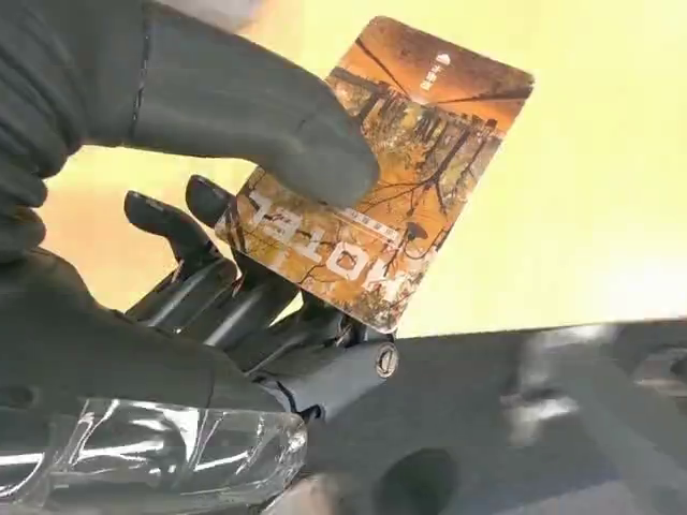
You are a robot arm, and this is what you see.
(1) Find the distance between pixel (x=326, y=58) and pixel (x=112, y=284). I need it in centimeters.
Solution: Approximately 16 cm.
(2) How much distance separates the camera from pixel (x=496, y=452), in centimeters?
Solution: Approximately 152 cm.
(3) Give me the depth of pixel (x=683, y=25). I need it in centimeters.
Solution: Approximately 31 cm.
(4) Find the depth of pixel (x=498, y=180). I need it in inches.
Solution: Approximately 12 in.
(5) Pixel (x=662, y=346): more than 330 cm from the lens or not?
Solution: No.
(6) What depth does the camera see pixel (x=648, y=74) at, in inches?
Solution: Approximately 12 in.
